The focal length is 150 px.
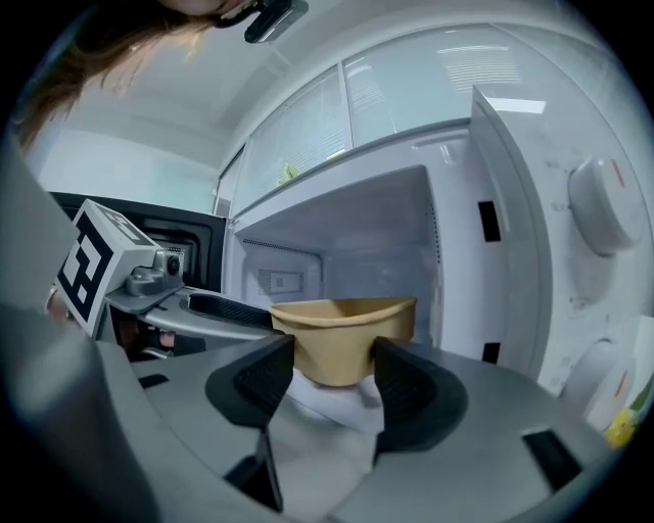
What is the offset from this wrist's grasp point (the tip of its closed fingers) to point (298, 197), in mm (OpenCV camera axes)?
(-24, -118, 42)

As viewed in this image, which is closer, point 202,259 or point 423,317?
point 202,259

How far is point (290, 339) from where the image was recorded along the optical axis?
9.0 centimetres

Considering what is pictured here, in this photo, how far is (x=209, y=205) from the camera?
64.68 inches

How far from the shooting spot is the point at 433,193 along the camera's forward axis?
81 mm

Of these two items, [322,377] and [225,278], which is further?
[225,278]

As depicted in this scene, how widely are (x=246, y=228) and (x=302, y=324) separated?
188 millimetres

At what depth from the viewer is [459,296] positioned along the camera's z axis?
69 millimetres

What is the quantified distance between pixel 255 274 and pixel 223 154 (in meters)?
2.59

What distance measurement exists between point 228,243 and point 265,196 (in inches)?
4.63

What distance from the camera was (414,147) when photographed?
87 mm

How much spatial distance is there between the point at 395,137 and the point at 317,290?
388 mm

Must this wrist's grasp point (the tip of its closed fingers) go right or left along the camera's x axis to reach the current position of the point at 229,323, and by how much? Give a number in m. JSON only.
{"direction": "left", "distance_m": 0.063}

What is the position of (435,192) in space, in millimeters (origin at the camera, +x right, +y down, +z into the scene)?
(66, -43, 80)

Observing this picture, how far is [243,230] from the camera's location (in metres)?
0.22

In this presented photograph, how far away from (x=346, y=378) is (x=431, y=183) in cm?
13.9

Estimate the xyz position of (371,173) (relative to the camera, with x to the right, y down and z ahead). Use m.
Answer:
(0.032, -0.067, 0.105)

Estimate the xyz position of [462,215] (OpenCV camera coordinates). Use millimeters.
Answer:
(77, -27, 71)

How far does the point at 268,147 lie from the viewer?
0.92 metres

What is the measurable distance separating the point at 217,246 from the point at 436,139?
1.003 ft

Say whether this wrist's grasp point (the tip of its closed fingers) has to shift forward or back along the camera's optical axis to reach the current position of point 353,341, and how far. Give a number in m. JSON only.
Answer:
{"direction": "back", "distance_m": 0.019}

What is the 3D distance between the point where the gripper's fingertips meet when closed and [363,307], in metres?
0.08

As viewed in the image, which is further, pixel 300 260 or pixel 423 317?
pixel 300 260

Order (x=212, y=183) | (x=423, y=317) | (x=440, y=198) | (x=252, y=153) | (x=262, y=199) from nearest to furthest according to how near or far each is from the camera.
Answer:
(x=440, y=198) < (x=262, y=199) < (x=423, y=317) < (x=252, y=153) < (x=212, y=183)

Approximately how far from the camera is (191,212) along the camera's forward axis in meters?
0.19

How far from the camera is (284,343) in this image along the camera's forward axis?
0.08 meters

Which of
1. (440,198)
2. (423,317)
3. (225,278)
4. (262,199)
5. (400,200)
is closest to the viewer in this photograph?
(440,198)
